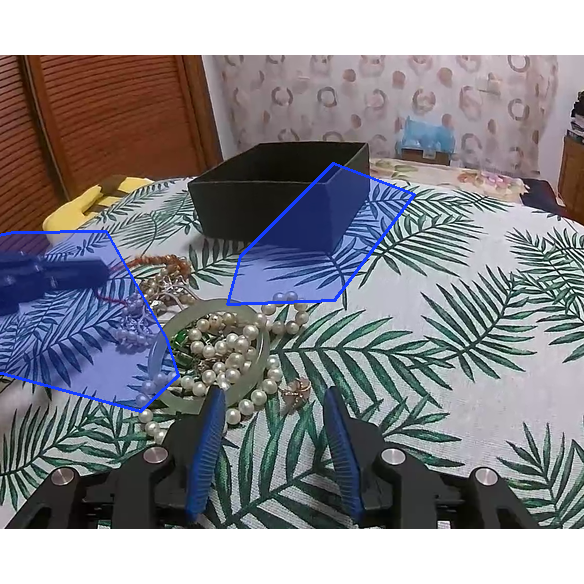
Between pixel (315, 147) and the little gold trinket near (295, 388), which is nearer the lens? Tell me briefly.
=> The little gold trinket near (295, 388) is nearer.
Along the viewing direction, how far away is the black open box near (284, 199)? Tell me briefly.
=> About 22.5 cm.
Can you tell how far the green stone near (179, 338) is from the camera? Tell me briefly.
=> Close to 17.3 cm.
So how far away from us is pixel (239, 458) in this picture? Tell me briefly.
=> That's 12.4 cm.
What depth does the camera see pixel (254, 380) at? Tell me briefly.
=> Roughly 14.7 cm.
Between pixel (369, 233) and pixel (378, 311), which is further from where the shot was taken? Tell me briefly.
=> Pixel (369, 233) is deeper.
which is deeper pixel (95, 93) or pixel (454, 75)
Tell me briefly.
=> Pixel (454, 75) is further away.
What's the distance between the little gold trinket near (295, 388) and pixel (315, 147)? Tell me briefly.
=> It's about 25.9 cm.
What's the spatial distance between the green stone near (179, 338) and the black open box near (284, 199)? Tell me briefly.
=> The distance is about 12.2 cm.
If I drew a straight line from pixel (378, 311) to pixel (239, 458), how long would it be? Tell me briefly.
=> Roughly 11.4 cm.
